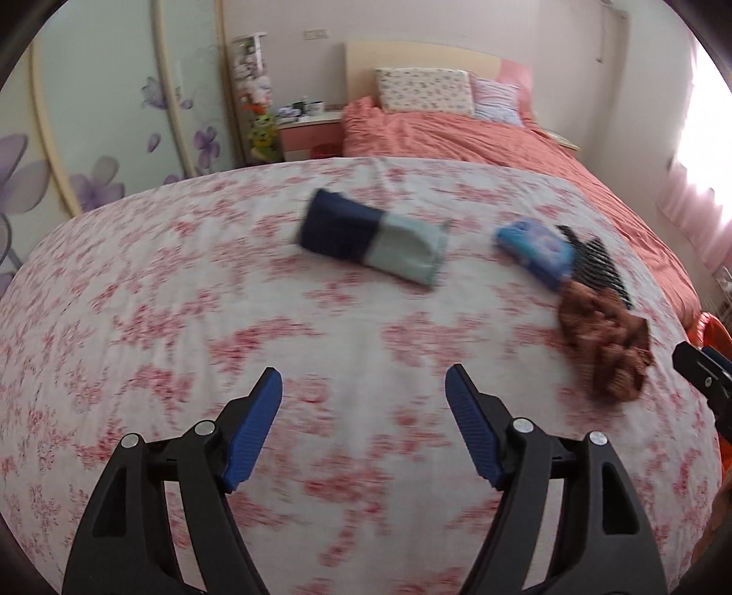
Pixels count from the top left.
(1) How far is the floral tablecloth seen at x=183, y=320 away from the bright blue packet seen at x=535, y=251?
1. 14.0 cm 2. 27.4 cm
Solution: 2
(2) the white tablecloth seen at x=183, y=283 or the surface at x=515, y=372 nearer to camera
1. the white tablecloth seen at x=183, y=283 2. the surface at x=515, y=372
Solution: 2
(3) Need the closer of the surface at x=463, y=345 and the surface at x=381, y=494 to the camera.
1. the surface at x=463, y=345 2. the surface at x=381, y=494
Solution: 2
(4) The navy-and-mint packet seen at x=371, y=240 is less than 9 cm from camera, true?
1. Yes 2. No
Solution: 2
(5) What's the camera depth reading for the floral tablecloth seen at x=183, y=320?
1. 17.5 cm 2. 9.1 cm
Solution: 1
